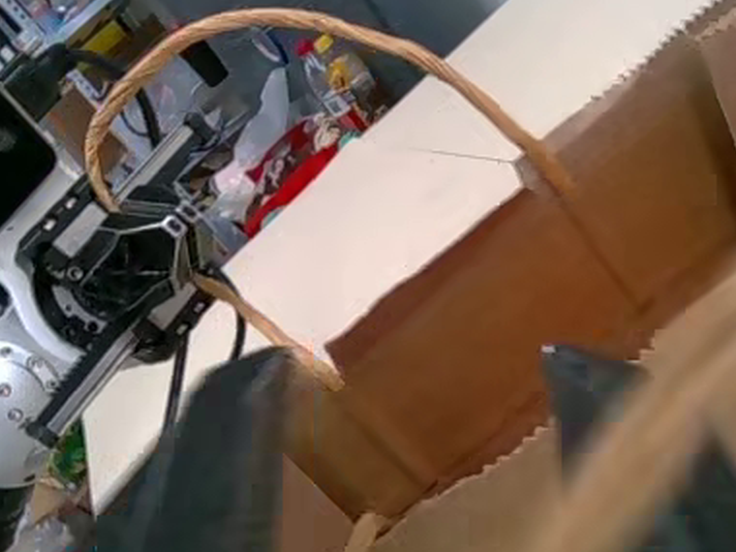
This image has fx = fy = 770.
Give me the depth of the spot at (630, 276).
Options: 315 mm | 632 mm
315 mm
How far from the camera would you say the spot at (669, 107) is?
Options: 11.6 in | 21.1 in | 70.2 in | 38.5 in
11.6 in
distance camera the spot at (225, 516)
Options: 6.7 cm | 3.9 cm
6.7 cm
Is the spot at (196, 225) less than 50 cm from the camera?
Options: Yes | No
Yes
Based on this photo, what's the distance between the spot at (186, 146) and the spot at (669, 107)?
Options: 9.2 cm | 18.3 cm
18.3 cm
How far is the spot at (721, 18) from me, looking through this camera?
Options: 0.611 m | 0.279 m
0.279 m
